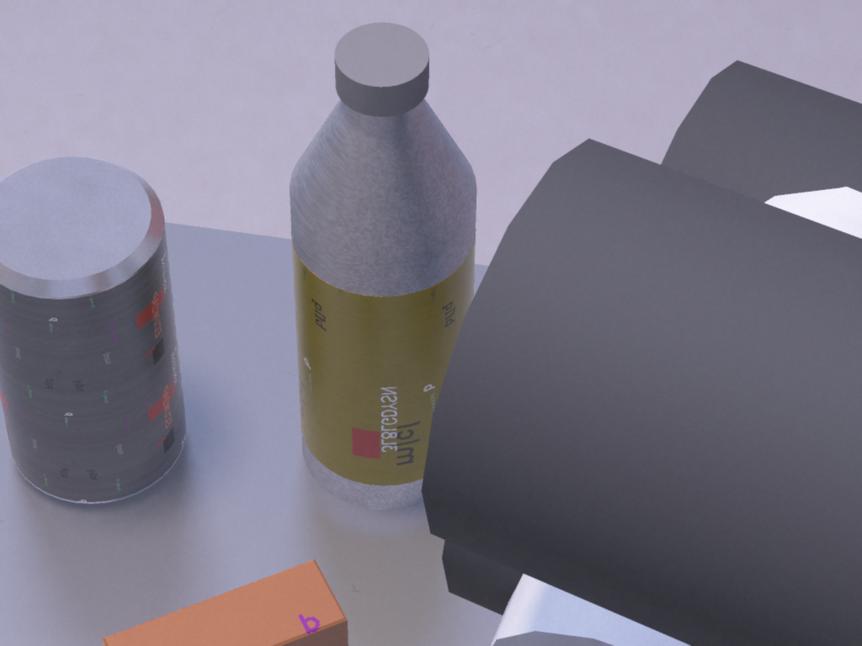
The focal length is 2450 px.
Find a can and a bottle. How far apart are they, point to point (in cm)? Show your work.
Can: pixel (87, 330), depth ≈ 82.9 cm
Bottle: pixel (378, 270), depth ≈ 80.5 cm
Offset in the image plane ≈ 10.1 cm
Depth offset = 82.9 - 80.5 = 2.4 cm
Distance = √(offset in the image plane² + depth offset²) = √(10.1² + 2.4²) = 10.4 cm
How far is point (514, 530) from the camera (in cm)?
57.4
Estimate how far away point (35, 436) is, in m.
0.877
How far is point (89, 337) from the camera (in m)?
0.831
